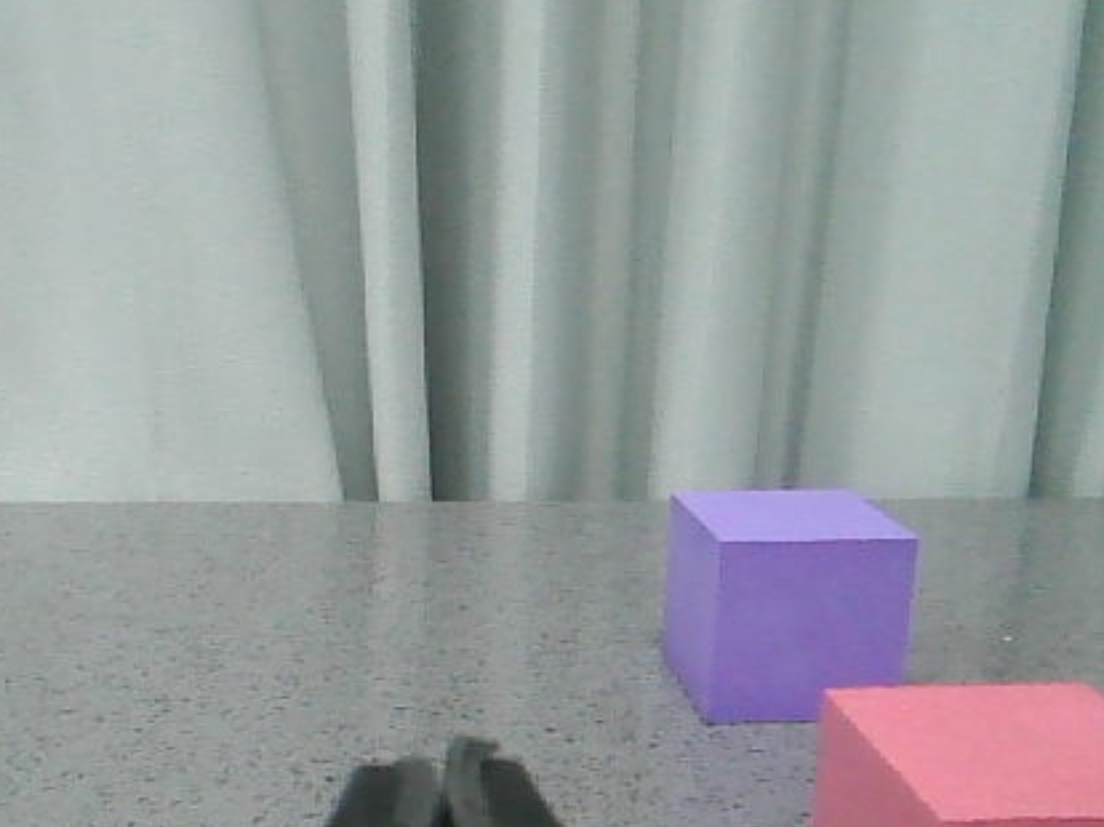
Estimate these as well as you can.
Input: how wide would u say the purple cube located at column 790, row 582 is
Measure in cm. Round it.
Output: 8 cm
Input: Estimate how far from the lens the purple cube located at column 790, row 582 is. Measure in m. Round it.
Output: 0.39 m
